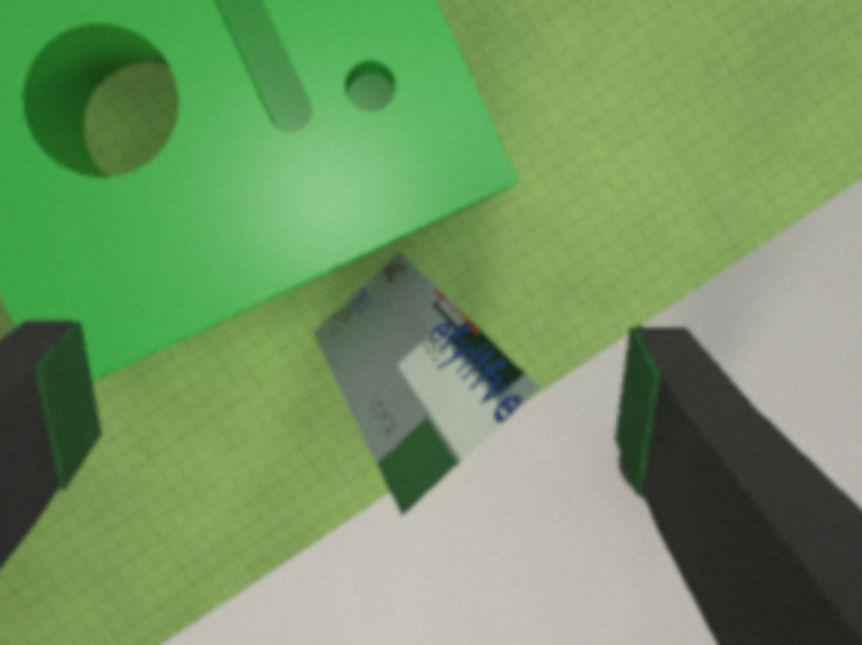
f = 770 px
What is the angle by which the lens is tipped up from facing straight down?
around 6°
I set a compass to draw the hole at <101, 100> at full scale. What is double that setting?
around 0.05 metres
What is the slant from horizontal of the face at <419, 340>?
around 68°
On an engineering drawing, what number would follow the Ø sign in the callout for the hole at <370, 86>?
around 0.02 metres
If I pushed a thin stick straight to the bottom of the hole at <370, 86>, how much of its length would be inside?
around 0.02 metres
